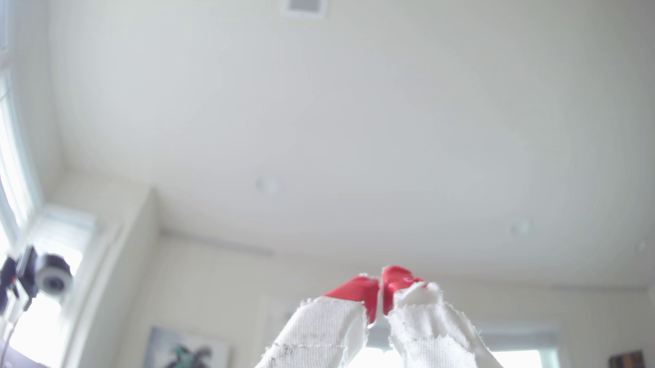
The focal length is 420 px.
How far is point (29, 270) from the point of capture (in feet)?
1.121

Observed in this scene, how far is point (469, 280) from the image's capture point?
7.951 feet
